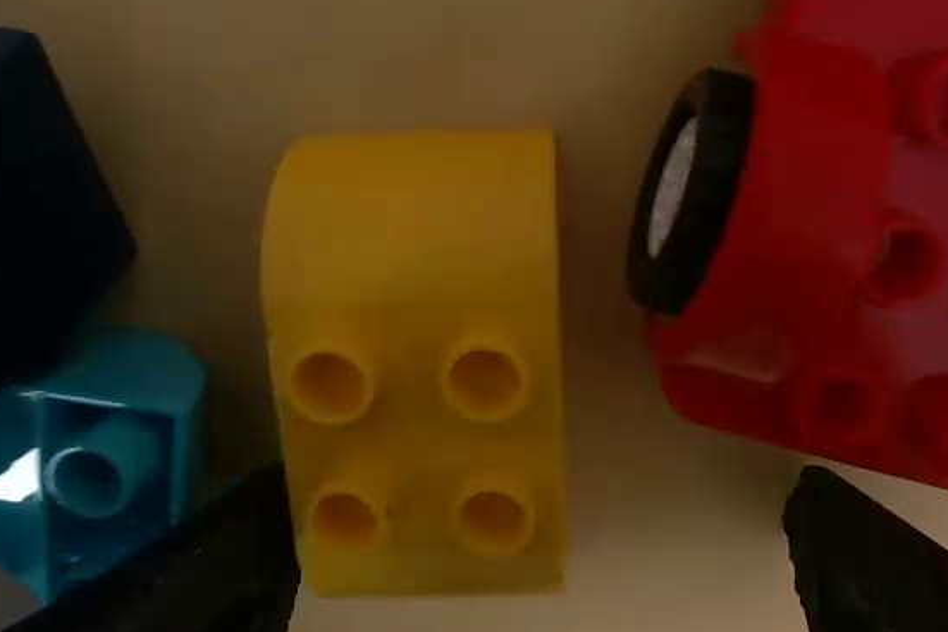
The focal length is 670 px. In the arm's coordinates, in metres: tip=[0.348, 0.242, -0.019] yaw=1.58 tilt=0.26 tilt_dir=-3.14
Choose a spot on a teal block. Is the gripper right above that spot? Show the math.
Teal block: at (102, 453)
Where the gripper would land: (542, 503)
Error right in the picture ≈ -0.051 m
Error up in the picture ≈ 0.016 m
Picture right, in the arm's axes = (cos(yaw), sin(yaw)) = (cos(1.58), sin(1.58)) = (-0.009, 1.000)
Picture up, in the arm's axes = (-sin(yaw), cos(yaw)) = (-1.000, -0.009)
Move = error right × picture right + error up × picture up = -0.051 × (-0.009, 1.000) + 0.016 × (-1.000, -0.009) = (-0.016, -0.051) m
New position = tip + move = (0.348, 0.242) + (-0.016, -0.051) = (0.332, 0.191) m
Distance to move = √((-0.016)² + (-0.051)²) = 0.053 m
Lined up (within 0.02 m)? 0.053 ≥ 0.02, so no
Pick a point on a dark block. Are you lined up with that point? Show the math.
Dark block: at (33, 209)
Where the gripper would land: (542, 503)
Error right in the picture ≈ -0.056 m
Error up in the picture ≈ 0.045 m
Picture right, in the arm's axes = (cos(yaw), sin(yaw)) = (cos(1.58), sin(1.58)) = (-0.009, 1.000)
Picture up, in the arm's axes = (-sin(yaw), cos(yaw)) = (-1.000, -0.009)
Move = error right × picture right + error up × picture up = -0.056 × (-0.009, 1.000) + 0.045 × (-1.000, -0.009) = (-0.044, -0.056) m
New position = tip + move = (0.348, 0.242) + (-0.044, -0.056) = (0.304, 0.186) m
Distance to move = √((-0.044)² + (-0.056)²) = 0.071 m
Lined up (within 0.02 m)? 0.071 ≥ 0.02, so no
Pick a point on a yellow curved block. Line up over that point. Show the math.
Yellow curved block: at (425, 359)
Where the gripper would land: (542, 503)
Error right in the picture ≈ -0.013 m
Error up in the picture ≈ 0.029 m
Picture right, in the arm's axes = (cos(yaw), sin(yaw)) = (cos(1.58), sin(1.58)) = (-0.009, 1.000)
Picture up, in the arm's axes = (-sin(yaw), cos(yaw)) = (-1.000, -0.009)
Move = error right × picture right + error up × picture up = -0.013 × (-0.009, 1.000) + 0.029 × (-1.000, -0.009) = (-0.029, -0.013) m
New position = tip + move = (0.348, 0.242) + (-0.029, -0.013) = (0.319, 0.229) m
Distance to move = √((-0.029)² + (-0.013)²) = 0.032 m
Lined up already (within 0.02 m)? 0.032 ≥ 0.02, so no
